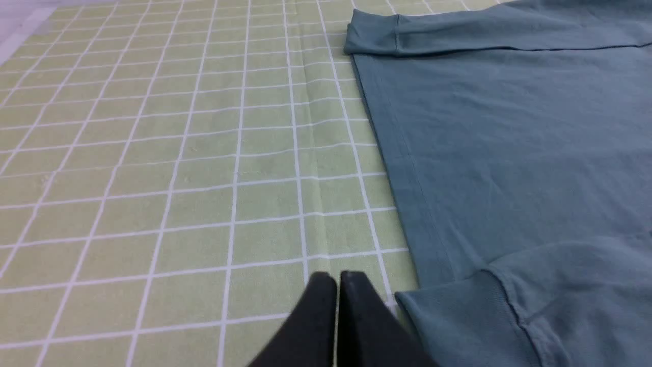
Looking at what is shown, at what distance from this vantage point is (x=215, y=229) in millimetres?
317

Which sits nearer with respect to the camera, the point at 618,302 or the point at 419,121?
the point at 618,302

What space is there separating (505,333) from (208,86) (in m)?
0.37

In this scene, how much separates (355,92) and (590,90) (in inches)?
8.54

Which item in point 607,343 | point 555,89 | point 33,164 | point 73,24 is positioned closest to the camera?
point 607,343

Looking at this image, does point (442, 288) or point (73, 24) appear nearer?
point (442, 288)

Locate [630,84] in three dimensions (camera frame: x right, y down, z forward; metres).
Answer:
(0.285, -0.099, 0.435)

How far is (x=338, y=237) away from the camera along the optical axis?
1.005 ft

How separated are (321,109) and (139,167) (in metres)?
0.17

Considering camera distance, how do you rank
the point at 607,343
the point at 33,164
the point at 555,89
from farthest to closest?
the point at 555,89, the point at 33,164, the point at 607,343

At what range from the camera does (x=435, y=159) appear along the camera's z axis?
1.196 ft

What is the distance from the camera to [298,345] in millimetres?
80

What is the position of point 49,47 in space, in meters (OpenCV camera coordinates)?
(-0.345, -0.176, 0.570)

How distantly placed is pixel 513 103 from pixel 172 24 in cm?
44.3

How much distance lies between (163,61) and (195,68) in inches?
1.82

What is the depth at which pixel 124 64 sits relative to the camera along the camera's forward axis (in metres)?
0.52

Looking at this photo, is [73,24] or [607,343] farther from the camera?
[73,24]

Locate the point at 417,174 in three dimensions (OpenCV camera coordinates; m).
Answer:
(0.068, -0.011, 0.351)

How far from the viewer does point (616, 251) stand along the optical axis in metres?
0.28

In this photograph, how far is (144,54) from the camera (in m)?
0.54

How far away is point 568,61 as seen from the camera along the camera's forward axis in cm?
47.2

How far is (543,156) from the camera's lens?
1.189 feet

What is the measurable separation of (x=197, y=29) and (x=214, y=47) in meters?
0.07
